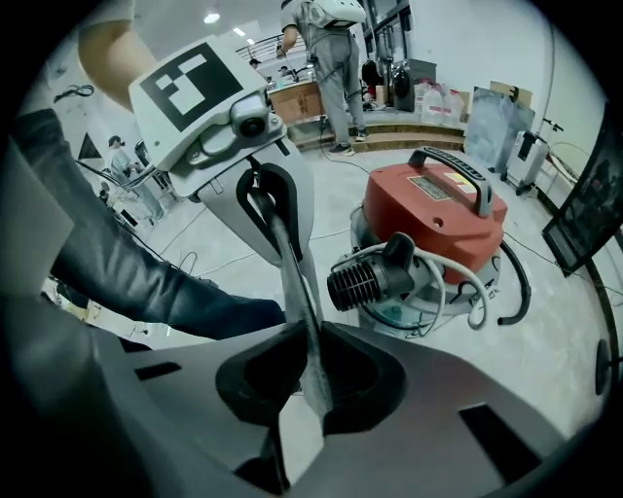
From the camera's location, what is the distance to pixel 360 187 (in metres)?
0.933

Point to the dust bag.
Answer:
[292, 282]

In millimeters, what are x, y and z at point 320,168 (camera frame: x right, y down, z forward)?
(50, -737, 1205)

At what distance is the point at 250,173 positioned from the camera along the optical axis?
111mm

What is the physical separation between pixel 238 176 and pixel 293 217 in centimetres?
5.9

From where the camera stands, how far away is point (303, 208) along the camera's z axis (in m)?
0.131

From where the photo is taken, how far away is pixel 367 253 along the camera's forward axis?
190 mm

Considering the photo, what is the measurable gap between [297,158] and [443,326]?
645mm

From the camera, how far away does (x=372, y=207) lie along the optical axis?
19.2 cm

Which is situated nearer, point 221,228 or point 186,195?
point 186,195

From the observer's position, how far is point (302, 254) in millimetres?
141

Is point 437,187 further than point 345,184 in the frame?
No

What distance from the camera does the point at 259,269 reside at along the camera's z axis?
0.700 metres

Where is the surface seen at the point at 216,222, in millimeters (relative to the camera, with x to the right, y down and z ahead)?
(-809, -236, 1056)

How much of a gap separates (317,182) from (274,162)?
3.505 feet

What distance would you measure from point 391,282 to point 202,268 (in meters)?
1.024

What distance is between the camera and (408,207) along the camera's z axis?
140 mm

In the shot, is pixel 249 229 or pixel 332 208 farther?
pixel 332 208

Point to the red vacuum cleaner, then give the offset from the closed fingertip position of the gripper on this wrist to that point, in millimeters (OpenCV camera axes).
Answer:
(438,210), offset (146, -99, 26)
